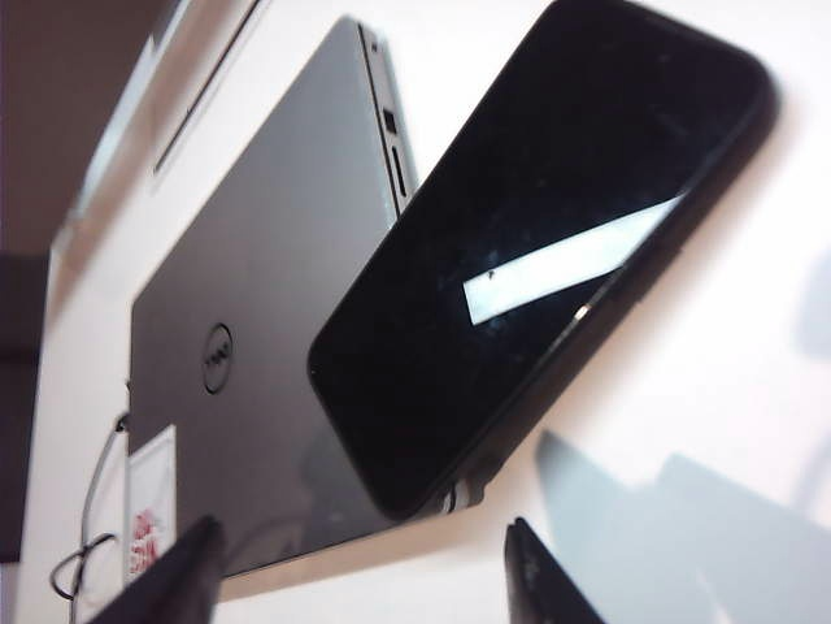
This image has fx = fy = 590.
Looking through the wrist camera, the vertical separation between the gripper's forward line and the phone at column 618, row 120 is 42 mm up.
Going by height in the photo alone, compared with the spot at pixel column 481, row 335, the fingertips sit lower.
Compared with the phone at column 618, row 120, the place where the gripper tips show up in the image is lower.
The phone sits 160 mm from the camera.
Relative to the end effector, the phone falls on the right.
